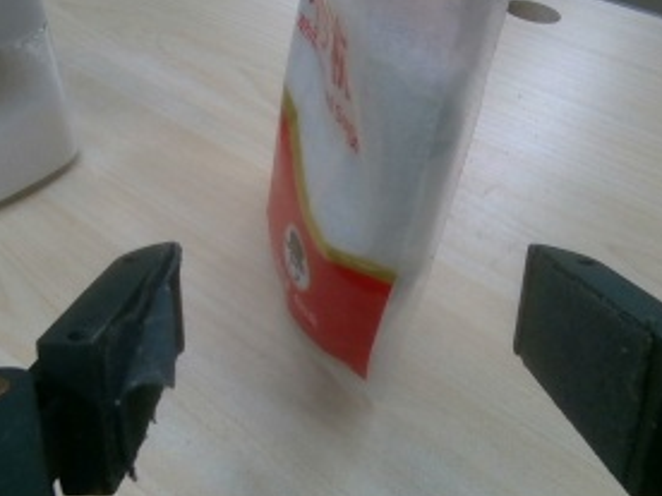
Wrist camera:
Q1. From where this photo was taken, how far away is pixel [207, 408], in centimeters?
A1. Somewhere near 17 centimeters.

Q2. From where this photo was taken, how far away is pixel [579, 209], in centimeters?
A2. Somewhere near 26 centimeters.

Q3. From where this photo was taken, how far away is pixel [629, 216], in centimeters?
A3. Somewhere near 26 centimeters.

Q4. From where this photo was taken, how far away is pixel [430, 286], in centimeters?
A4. Somewhere near 22 centimeters.

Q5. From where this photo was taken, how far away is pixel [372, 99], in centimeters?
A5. Somewhere near 11 centimeters.

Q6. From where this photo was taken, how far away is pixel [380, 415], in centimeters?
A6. Somewhere near 18 centimeters.

